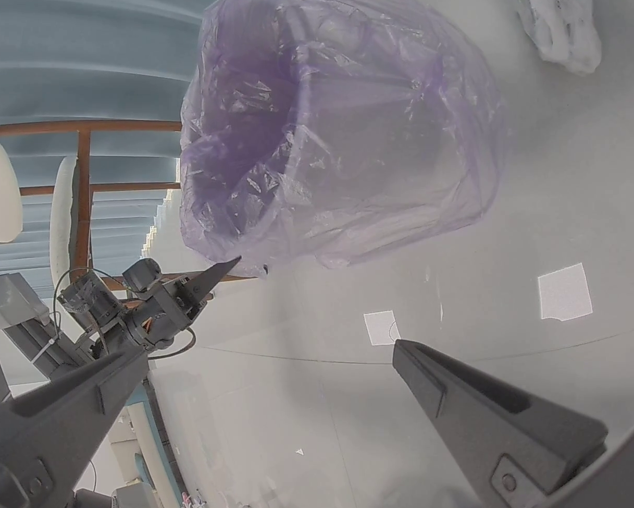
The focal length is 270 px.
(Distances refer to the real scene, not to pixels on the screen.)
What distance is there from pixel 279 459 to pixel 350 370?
46.7 cm

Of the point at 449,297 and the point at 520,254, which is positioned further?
the point at 449,297

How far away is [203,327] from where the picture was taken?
1.020m

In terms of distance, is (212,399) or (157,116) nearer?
(157,116)

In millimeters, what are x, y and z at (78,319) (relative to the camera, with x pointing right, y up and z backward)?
(-268, -86, -233)

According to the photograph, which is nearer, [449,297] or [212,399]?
[449,297]

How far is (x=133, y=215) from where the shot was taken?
1.233m

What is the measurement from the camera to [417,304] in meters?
0.355

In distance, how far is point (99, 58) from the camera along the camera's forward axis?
15.19 inches

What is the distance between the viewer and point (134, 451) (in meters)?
2.871

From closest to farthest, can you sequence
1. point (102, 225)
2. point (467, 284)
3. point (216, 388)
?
point (467, 284) → point (216, 388) → point (102, 225)

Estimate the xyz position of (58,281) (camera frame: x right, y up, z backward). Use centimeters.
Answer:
(-44.1, -6.4, -33.6)

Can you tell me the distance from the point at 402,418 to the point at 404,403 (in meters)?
0.028

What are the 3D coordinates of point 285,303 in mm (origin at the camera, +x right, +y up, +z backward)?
(-66, -108, -575)

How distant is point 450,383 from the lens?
70 mm

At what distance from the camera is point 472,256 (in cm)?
29.4

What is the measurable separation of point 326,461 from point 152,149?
103.5 cm

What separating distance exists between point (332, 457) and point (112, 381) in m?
0.595

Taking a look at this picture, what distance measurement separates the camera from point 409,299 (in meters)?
0.364

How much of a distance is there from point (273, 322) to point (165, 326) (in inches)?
14.59

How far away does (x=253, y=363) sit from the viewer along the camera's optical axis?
720 mm

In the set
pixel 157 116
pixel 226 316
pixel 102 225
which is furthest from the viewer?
pixel 102 225

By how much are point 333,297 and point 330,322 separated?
50mm
